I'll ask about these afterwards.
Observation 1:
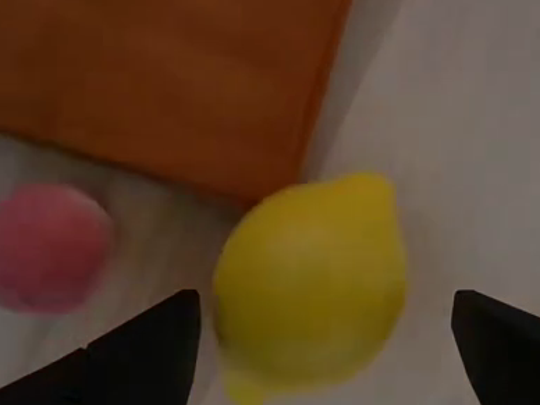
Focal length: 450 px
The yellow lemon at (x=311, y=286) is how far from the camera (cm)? 8.5
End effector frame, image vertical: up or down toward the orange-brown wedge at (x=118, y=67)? up
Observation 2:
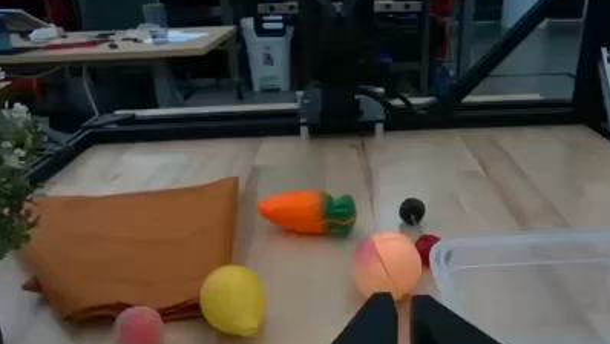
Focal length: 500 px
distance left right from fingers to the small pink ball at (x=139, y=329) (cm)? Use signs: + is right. -15.4
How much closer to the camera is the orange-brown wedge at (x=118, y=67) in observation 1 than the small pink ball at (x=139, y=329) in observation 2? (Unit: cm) 21.8
